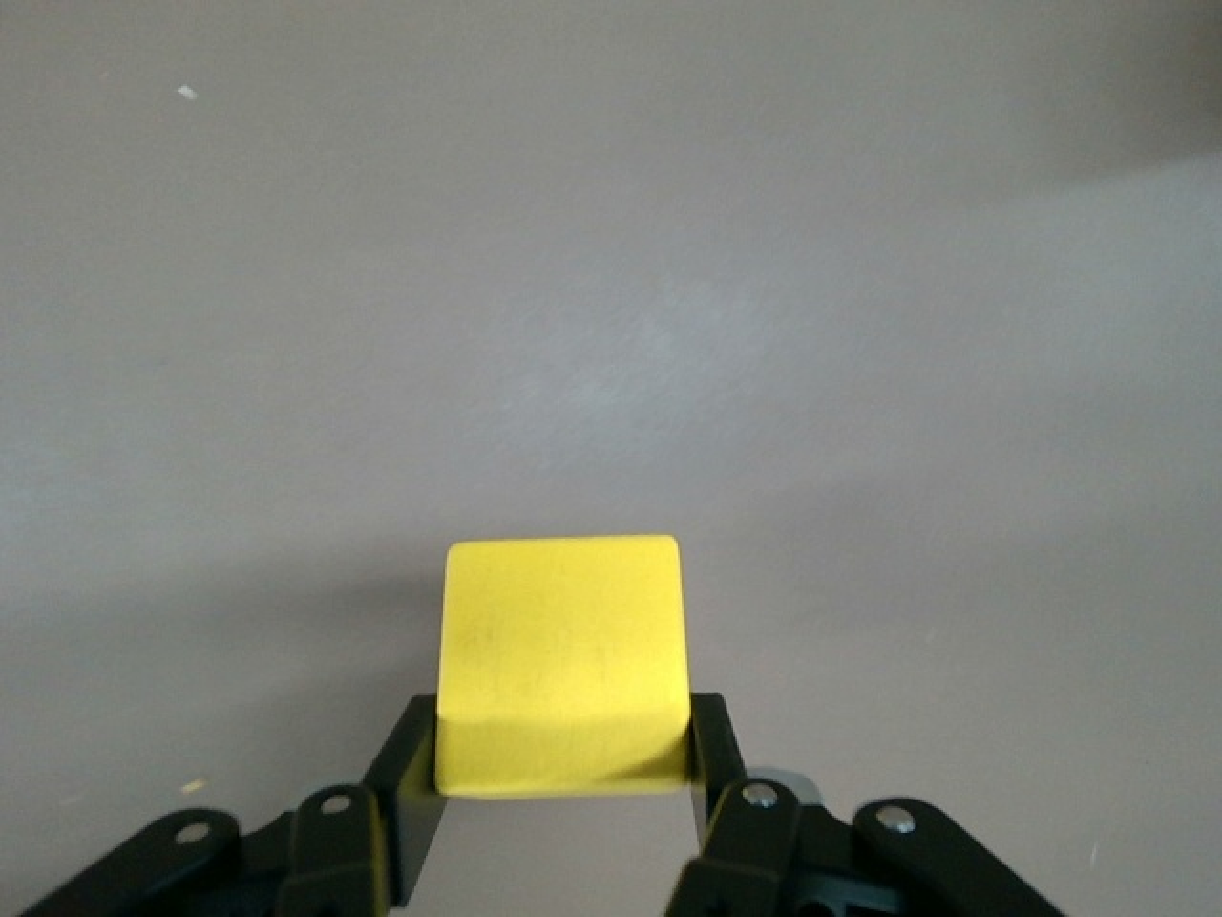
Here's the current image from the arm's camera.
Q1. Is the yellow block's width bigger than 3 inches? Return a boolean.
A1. False

